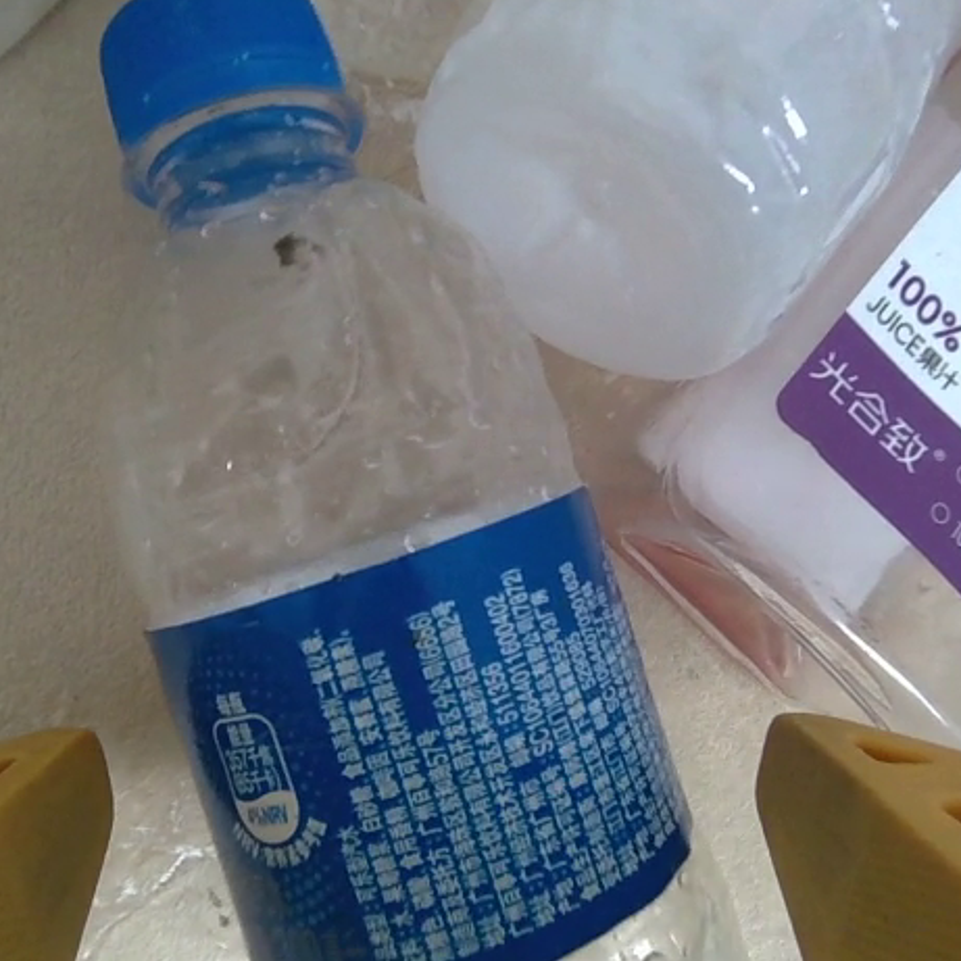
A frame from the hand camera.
[request] If you removed whichever of the grape juice bottle at (930, 424) or the blue-label bottle at (388, 653) is further left in the image, which would remain?
[reply] the grape juice bottle
[request] To decrease the gap between the grape juice bottle at (930, 424) and the blue-label bottle at (388, 653) by moving only the grape juice bottle at (930, 424), do I sweep it left or right in the image?
[reply] left
[request] In top-left-origin pixel coordinates, would checking whether the y of the grape juice bottle at (930, 424) is below the y of the blue-label bottle at (388, 653) numerically return true?
[reply] yes
[request] Zoomed in at the bottom of this image and scrolling up, which of the blue-label bottle at (388, 653) or the grape juice bottle at (930, 424) comes into view first?
[reply] the blue-label bottle
